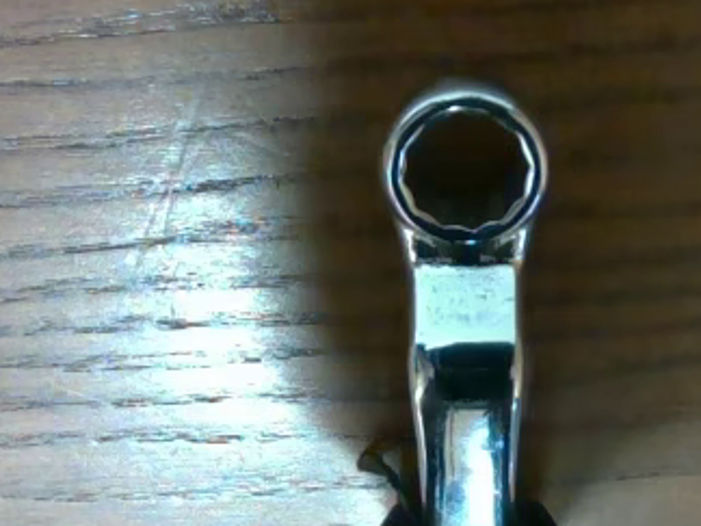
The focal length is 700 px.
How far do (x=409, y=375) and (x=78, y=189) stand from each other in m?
0.041

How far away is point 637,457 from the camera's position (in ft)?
0.279

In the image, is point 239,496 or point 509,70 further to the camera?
point 239,496

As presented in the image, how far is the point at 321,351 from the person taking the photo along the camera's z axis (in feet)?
0.277

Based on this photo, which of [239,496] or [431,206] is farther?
[239,496]

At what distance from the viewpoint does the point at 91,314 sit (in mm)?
86

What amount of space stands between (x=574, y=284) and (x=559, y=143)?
16 mm

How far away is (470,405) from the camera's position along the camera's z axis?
0.077 m

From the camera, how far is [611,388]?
81 mm

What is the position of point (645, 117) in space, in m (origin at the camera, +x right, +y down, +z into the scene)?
(0.029, -0.015, 0.067)

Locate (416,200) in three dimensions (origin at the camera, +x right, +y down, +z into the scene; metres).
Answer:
(0.007, -0.006, 0.073)

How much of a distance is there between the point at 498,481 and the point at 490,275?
26 millimetres

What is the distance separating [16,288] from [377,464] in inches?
1.86

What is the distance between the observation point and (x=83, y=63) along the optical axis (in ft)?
0.242

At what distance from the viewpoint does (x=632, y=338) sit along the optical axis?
7.8 centimetres

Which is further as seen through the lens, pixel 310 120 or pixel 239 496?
pixel 239 496

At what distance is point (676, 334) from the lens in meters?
0.077

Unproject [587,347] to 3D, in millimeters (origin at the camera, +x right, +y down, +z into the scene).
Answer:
(28, 10, 79)

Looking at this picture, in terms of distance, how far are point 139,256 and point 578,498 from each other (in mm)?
63

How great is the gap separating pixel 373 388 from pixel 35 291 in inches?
1.57

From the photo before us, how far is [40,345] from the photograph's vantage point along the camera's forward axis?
8.9 cm
